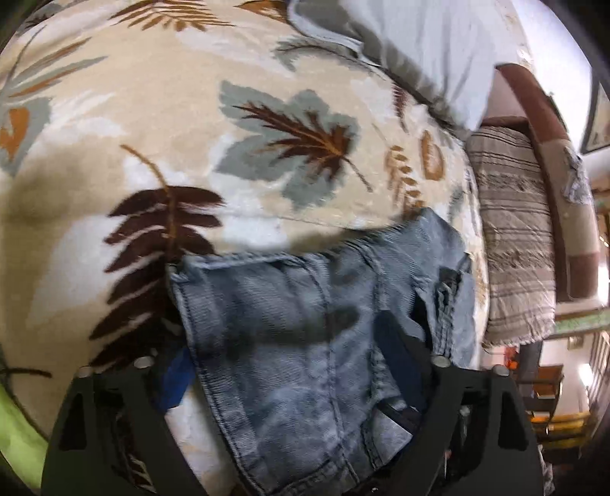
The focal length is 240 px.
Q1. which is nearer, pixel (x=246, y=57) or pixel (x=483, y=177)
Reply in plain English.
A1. From the camera's viewpoint, the closer of pixel (x=246, y=57) and pixel (x=483, y=177) is pixel (x=246, y=57).

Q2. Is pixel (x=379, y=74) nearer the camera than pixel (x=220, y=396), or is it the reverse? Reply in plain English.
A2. Checking pixel (x=379, y=74) against pixel (x=220, y=396), the one with less depth is pixel (x=220, y=396).

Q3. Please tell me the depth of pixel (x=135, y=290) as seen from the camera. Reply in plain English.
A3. Relative to the camera, pixel (x=135, y=290) sits at a depth of 9.3 cm.

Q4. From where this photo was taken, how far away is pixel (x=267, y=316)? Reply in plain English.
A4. Looking through the camera, pixel (x=267, y=316) is about 10.1 cm away.

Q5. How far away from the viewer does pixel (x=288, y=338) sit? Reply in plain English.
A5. The z-distance from the camera to pixel (x=288, y=338) is 10.4 cm.

